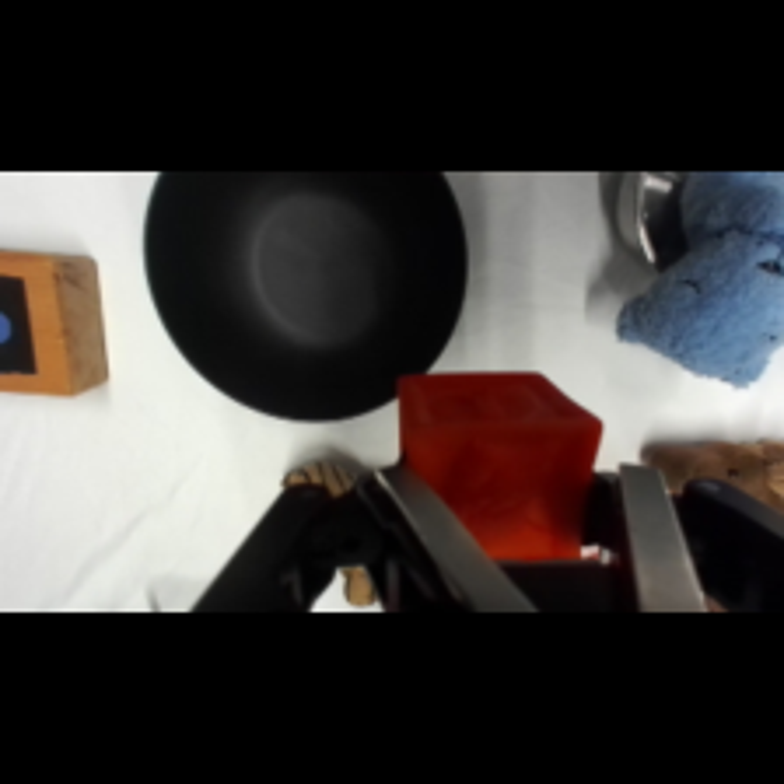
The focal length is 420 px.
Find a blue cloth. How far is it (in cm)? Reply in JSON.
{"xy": [719, 313], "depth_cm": 21.5}
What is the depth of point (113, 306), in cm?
29.6
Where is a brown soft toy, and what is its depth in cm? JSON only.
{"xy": [754, 470], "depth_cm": 29.7}
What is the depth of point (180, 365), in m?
0.310
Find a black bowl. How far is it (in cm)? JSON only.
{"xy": [299, 295], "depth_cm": 29.5}
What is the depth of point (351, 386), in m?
0.278
